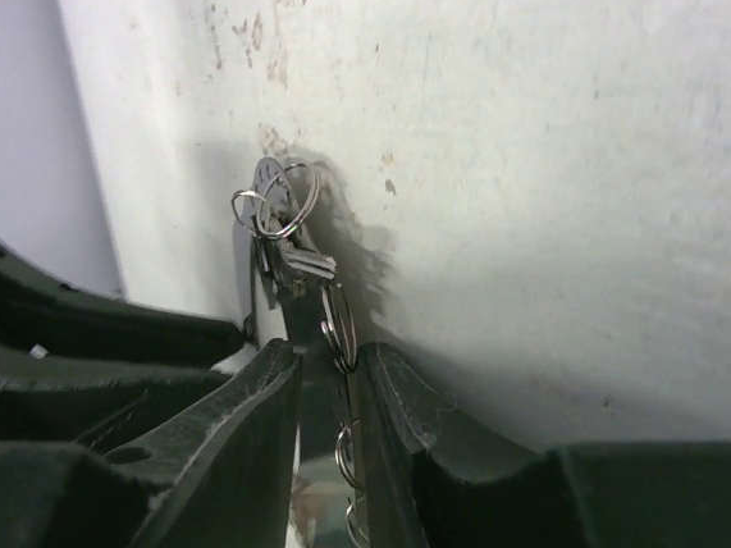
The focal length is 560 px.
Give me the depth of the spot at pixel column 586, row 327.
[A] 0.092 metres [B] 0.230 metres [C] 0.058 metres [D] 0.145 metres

A

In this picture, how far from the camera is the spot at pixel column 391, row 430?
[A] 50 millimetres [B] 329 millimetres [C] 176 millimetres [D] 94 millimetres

D

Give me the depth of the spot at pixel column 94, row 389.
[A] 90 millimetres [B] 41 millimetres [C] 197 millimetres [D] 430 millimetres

C

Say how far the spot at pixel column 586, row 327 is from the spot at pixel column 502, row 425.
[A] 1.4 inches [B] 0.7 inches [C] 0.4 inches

A

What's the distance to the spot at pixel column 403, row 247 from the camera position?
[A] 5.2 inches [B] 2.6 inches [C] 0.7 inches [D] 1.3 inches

A

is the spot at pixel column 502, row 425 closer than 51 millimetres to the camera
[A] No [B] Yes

A

